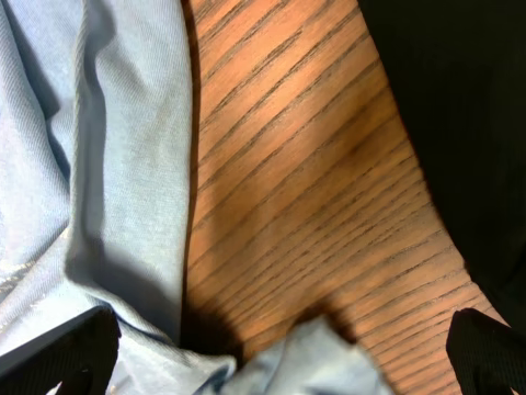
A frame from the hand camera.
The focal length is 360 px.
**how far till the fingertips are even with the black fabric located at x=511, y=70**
Roughly 6.3 centimetres.

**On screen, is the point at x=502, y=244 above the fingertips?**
Yes.

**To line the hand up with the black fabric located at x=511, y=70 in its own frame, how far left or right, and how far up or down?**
8.2 centimetres right; 5.9 centimetres up.

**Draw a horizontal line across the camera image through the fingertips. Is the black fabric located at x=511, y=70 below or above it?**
Above.

